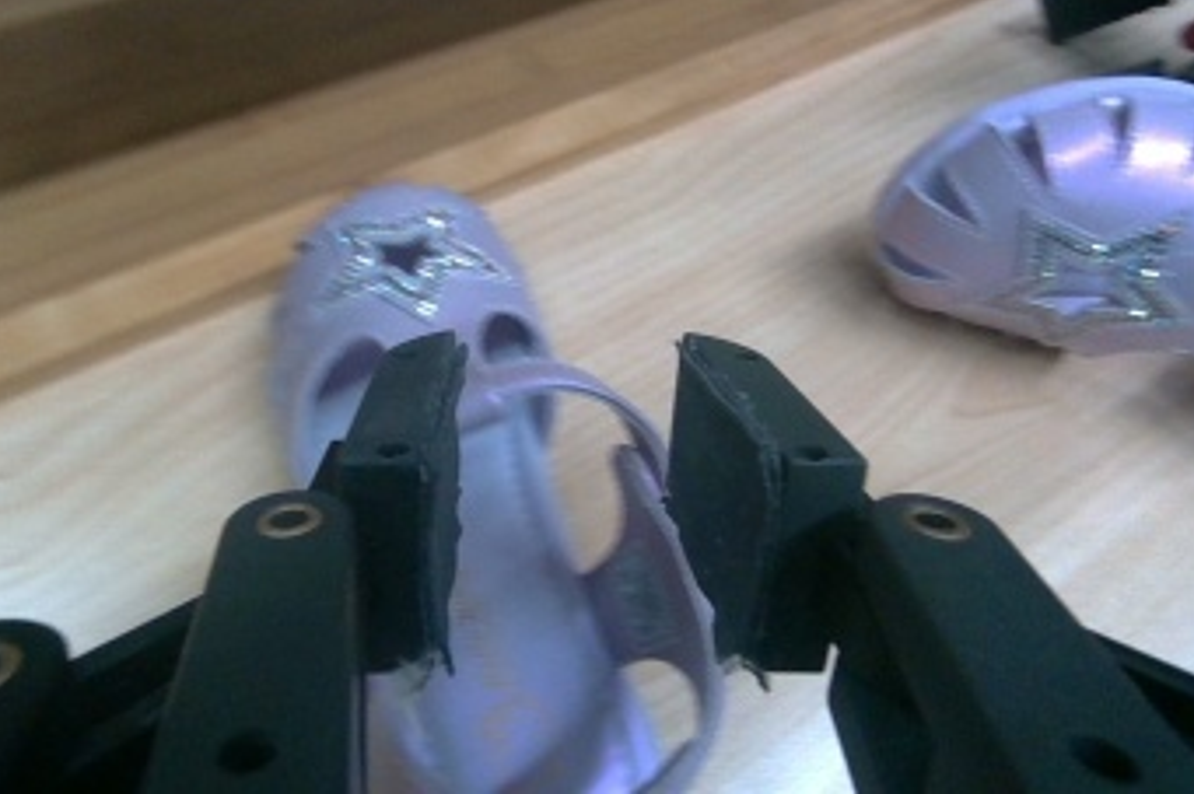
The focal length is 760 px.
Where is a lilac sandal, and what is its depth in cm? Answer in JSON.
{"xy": [1062, 208], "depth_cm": 18.7}
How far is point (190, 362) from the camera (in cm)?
21.8
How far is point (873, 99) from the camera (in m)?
0.297
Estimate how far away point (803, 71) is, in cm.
30.1
